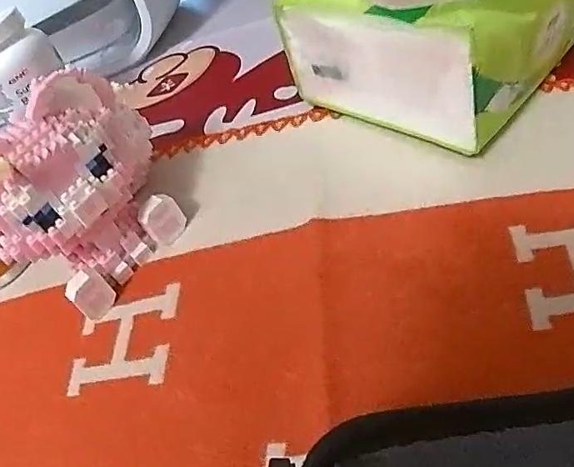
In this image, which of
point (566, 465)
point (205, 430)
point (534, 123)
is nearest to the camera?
point (566, 465)

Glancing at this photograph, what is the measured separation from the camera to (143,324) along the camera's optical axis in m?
0.20

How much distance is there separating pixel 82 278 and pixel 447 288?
5.48 inches

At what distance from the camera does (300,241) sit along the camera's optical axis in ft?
0.65

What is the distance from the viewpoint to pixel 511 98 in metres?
0.20

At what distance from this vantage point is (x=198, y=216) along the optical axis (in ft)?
0.74

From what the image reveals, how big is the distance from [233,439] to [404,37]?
0.15 meters

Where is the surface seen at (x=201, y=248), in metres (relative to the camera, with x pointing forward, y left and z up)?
(0.212, 0.036, -0.006)

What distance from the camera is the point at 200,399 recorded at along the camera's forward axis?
0.17 meters

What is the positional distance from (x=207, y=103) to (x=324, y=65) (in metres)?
0.09

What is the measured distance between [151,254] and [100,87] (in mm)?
76

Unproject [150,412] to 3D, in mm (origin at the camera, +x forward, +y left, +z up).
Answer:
(168, 49, -61)

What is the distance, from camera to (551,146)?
0.652ft

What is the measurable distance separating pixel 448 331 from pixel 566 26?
170mm

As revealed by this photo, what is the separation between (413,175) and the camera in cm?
20.7

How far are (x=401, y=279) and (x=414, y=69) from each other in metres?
0.08

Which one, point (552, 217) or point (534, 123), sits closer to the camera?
point (552, 217)

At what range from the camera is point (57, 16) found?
1.023 ft

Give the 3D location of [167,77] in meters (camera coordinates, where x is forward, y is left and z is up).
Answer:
(0.336, 0.081, 0.109)

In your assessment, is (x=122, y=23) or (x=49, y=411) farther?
(x=122, y=23)

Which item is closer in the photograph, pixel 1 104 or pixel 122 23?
pixel 1 104

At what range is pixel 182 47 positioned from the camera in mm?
363

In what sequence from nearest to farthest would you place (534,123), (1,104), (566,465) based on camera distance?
(566,465) → (534,123) → (1,104)
